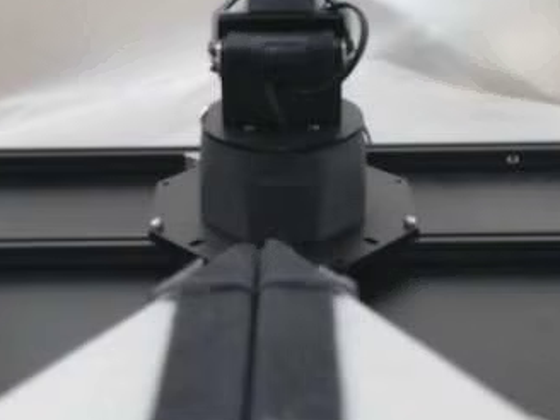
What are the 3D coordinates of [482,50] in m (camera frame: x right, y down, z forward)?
(0.209, -0.165, 1.148)

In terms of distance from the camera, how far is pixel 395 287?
0.782 m

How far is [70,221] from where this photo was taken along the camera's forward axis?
893mm

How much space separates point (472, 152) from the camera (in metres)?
0.985

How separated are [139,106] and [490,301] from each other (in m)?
0.481

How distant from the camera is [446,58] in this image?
1156mm

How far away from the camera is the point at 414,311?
74.9 centimetres

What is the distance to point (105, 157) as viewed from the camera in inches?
38.83

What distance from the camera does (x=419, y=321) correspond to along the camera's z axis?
73.7cm

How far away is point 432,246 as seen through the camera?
0.809 m

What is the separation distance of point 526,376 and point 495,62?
0.546 metres

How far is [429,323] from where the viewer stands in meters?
0.734

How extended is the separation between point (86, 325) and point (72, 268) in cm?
8.2

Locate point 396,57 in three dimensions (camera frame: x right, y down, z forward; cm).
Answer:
(12.2, -16.0, 116.0)

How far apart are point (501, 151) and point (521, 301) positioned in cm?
25.3

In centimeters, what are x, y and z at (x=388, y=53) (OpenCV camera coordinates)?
(11.3, -16.3, 116.0)
